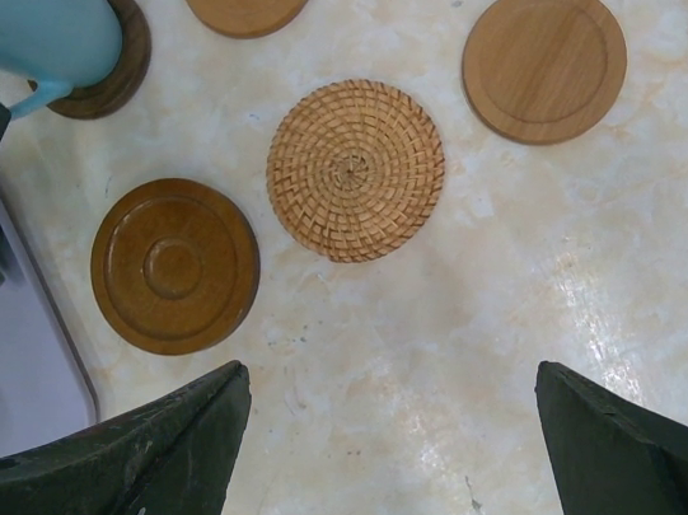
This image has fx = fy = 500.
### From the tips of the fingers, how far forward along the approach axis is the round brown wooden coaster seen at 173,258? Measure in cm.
14.1

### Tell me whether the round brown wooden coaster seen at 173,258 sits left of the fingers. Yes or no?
Yes.

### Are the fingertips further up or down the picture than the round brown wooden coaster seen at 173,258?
Down.

